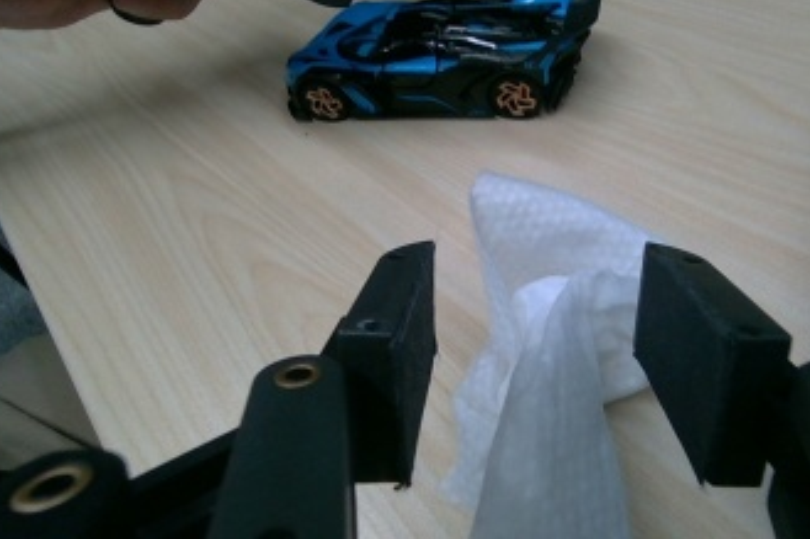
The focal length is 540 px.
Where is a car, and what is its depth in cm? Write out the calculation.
Position in the image: (441, 60)
Opposite edges: (285, 88), (589, 35)
Span in the image = √((589 - 285)² + (88 - 35)²) = 309 px
True span ≈ 13.6 cm
Distance from the camera = focal length · true span / span in the image = 540 · 13.6 / 309 = 23.8 cm
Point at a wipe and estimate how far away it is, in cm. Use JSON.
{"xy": [542, 254], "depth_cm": 12.7}
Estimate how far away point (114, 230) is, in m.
0.227
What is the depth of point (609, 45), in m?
0.251
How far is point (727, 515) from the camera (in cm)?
12.2
